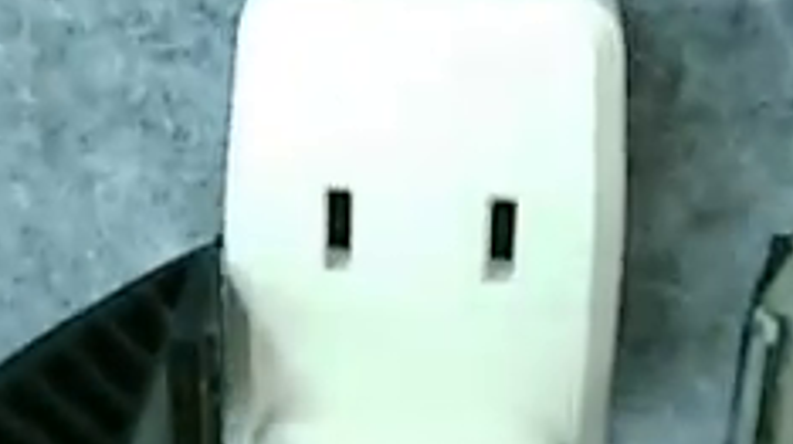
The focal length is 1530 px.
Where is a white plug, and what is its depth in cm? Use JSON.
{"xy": [425, 147], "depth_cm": 11.2}
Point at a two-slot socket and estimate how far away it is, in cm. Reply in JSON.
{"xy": [499, 245], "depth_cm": 11.4}
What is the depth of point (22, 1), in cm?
12.7
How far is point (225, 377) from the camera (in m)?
0.118
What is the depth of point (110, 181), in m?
0.134
